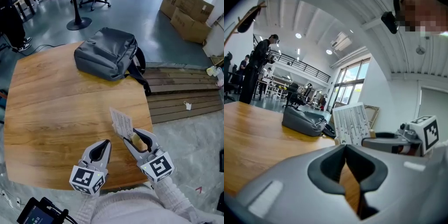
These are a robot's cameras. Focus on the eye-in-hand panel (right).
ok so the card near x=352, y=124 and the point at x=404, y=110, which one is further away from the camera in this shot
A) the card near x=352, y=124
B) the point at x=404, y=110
B
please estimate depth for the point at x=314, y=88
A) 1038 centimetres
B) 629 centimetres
B
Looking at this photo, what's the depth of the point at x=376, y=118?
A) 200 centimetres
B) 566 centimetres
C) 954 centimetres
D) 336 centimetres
A
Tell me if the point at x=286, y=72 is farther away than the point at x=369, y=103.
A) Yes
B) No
A
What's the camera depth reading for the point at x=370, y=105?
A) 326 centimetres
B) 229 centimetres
B
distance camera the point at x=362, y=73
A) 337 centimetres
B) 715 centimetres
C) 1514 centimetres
A
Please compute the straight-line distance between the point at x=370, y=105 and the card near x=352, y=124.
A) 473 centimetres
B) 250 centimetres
B
